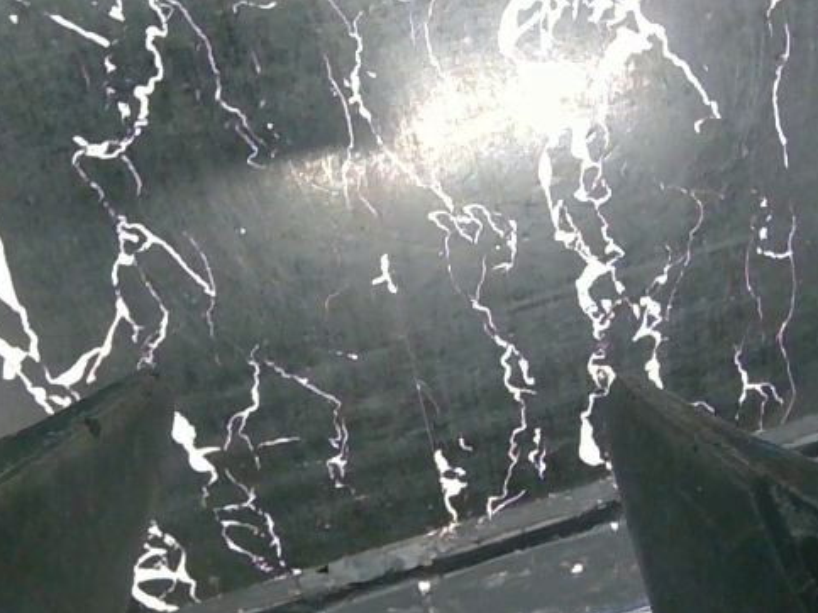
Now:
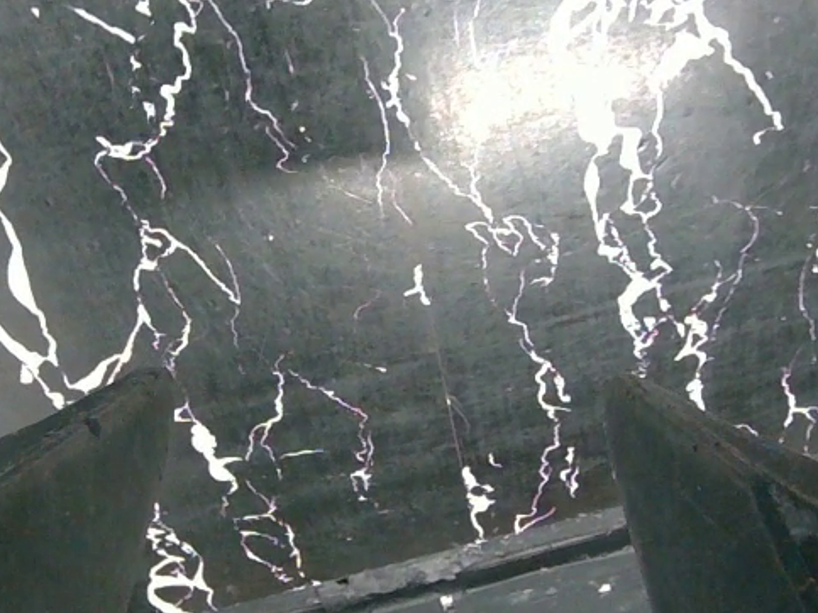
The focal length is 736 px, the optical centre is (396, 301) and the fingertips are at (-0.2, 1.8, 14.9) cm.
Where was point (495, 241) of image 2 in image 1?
[456, 229]
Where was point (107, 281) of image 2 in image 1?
[87, 277]
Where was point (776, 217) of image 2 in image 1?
[719, 201]
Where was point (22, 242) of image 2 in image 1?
[4, 241]
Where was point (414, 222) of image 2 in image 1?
[379, 213]
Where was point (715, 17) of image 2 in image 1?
[652, 14]
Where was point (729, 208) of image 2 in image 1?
[675, 193]
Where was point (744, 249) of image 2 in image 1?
[691, 232]
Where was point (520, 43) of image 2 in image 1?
[472, 41]
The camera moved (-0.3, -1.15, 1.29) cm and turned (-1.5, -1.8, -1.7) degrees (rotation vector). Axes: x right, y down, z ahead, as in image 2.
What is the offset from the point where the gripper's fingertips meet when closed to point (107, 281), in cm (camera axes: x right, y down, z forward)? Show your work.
Same point in image 1: (87, 277)
Lens distortion: small
With the camera's turn undone = (87, 277) rotated by (1.5, 1.8, 1.7) degrees = (115, 249)
Disparity in y = 249 - 281 = -32 px
Pixels from centre = 249 - 301 = -52 px
Depth = (focal length · move down - pixels from centre · move ahead) / disparity = (736 · (-1.15) - (-52) · 1.29) / (-32) = (-846.4 - (-67.08)) / (-32) = -779.32 / (-32) = 24.4 cm
Right of the camera = (x - centre x) · depth / focal length = (107 - 396) · 24.4 / 736 = -9.6 cm
Down from the camera = (y - centre y) · depth / focal length = (281 - 301) · 24.4 / 736 = -0.7 cm
Offset = (right, down, depth) - fingertips = (-9.6, -0.7, 24.4) - (-0.2, 1.8, 14.9) = (-9.4, -2.5, 9.5) cm
Would the fingertips close on that exact spot? no
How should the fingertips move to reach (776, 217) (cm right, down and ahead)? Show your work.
Same point in image 1: (719, 201)
Lens distortion: small
With the camera's turn undone = (719, 201) rotated by (1.5, 1.8, 1.7) degrees = (751, 190)
Disparity in y = 190 - 217 = -27 px
Pixels from centre = 190 - 301 = -111 px
Depth = (focal length · move down - pixels from centre · move ahead) / disparity = (736 · (-1.15) - (-111) · 1.29) / (-27) = (-846.4 - (-143.19)) / (-27) = -703.21 / (-27) = 26.0 cm
Right of the camera ≈ 13.6 cm
Down from the camera ≈ -3.0 cm
Offset = (right, down, depth) - fingertips = (13.6, -3.0, 26.0) - (-0.2, 1.8, 14.9) = (13.8, -4.8, 11.1) cm
Would the fingertips close on that exact spot? no
